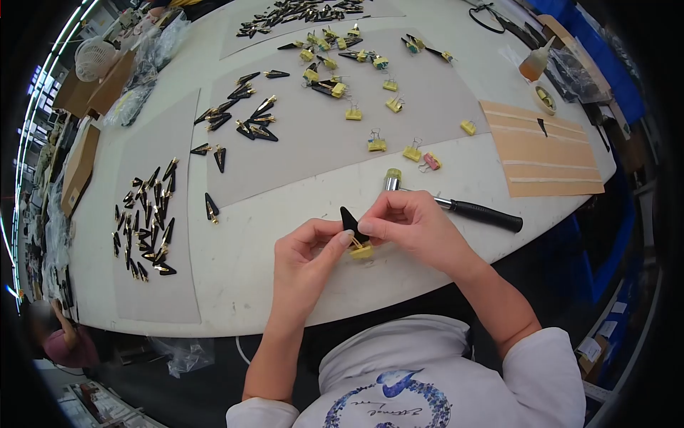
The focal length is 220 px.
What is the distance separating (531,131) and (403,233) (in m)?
0.410

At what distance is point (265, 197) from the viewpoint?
0.328 metres

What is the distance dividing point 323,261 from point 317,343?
0.981 ft

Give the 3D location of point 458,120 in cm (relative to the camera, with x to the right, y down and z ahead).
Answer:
(21.8, -16.9, 32.2)

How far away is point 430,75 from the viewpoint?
0.354 meters

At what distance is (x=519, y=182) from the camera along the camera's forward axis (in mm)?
287

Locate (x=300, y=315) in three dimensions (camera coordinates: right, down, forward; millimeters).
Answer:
(-39, 109, 221)

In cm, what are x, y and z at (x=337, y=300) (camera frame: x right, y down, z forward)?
(0.2, 11.3, 27.5)

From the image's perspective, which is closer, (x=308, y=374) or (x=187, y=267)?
(x=187, y=267)

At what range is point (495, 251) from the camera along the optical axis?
27.1 cm

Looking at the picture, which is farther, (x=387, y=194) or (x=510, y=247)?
(x=510, y=247)

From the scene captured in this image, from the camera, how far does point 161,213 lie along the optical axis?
1.126 feet

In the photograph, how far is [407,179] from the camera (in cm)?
31.0

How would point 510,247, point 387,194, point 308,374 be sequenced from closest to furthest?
1. point 387,194
2. point 510,247
3. point 308,374

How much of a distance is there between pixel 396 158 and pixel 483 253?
198 mm

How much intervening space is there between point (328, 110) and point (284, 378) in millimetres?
442

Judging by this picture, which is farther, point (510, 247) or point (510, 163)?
point (510, 163)

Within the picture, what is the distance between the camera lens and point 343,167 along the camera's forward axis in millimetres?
324

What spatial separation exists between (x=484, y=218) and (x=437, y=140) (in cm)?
14.5

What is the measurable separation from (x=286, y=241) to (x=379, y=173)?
171mm

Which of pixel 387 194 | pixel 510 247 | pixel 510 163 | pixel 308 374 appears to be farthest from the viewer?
pixel 308 374

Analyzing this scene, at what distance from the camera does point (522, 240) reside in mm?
268

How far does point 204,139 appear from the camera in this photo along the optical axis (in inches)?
14.69
